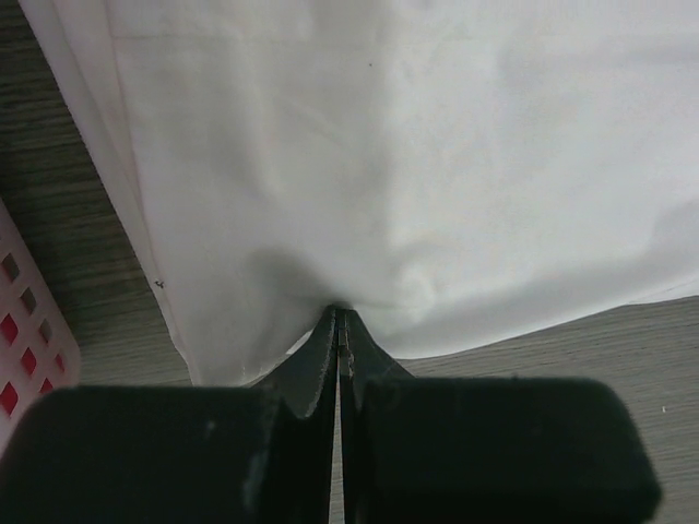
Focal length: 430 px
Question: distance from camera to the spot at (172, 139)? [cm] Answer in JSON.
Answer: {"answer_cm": 12.0}

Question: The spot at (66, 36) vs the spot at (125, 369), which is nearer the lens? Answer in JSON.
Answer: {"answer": "spot at (66, 36)"}

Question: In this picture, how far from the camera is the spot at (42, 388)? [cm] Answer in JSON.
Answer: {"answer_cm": 11.0}

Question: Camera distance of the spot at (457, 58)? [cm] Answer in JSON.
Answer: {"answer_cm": 11.6}

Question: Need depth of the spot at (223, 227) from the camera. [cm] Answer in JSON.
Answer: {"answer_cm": 13.3}

